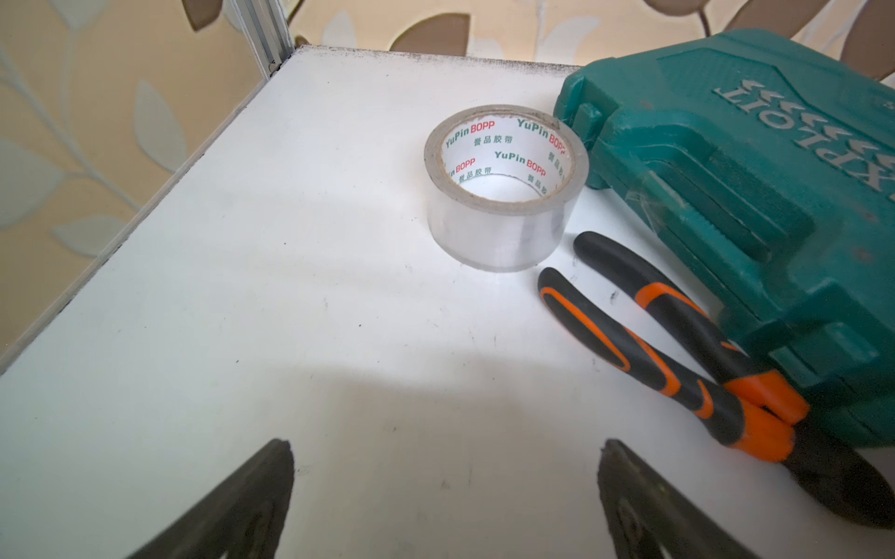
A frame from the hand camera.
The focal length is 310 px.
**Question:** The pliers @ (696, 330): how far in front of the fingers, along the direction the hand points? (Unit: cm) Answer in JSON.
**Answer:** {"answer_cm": 6.4}

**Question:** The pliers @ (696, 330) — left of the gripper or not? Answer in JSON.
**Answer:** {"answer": false}

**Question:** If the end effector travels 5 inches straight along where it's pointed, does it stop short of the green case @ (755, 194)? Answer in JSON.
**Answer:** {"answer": false}

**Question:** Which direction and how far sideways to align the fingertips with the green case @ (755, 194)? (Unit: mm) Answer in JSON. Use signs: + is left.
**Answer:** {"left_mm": -162}

